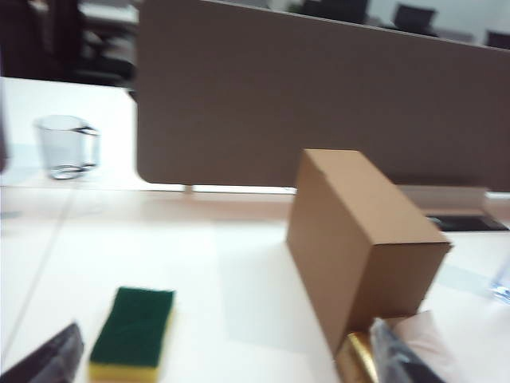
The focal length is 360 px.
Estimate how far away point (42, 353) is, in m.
0.081
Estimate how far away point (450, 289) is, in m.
0.584
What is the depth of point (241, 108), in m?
0.642
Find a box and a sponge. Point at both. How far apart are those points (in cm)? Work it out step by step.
Box: at (367, 251), depth ~ 36.1 cm
Sponge: at (126, 351), depth ~ 37.4 cm
Gap across the image ~ 26.6 cm
Depth gap = 37.4 - 36.1 = 1.3 cm
Straight-line distance = sqrt(gap across the image**2 + depth gap**2) = sqrt(26.6**2 + 1.3**2) = 26.6 cm
